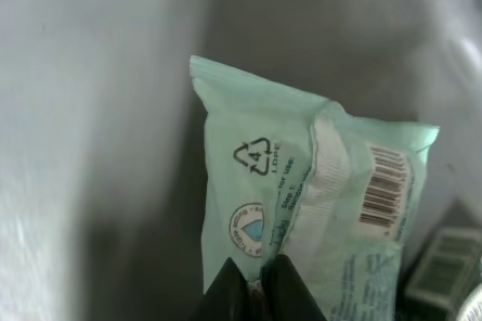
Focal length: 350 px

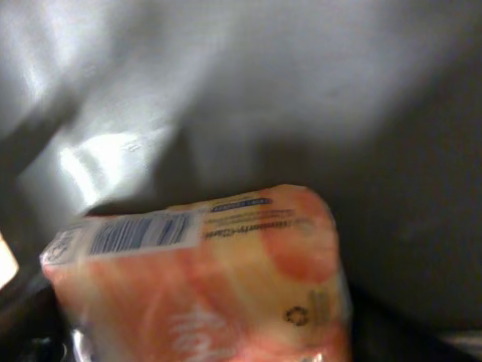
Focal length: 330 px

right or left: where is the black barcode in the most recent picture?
Left
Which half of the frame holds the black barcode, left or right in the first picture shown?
Right
